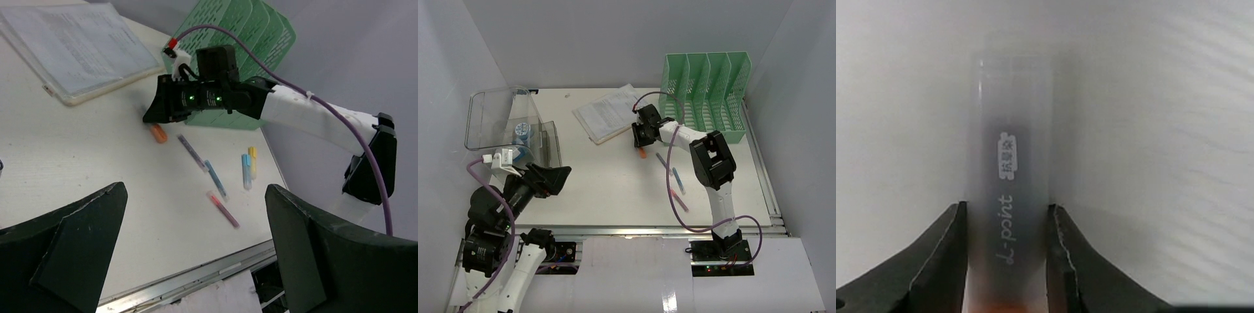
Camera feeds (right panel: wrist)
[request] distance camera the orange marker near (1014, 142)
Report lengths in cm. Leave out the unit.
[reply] 13.5
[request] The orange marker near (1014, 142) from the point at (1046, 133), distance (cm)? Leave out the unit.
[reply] 1.0
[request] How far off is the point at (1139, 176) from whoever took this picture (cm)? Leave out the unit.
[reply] 14.2
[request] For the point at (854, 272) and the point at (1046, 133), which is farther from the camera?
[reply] point at (854, 272)
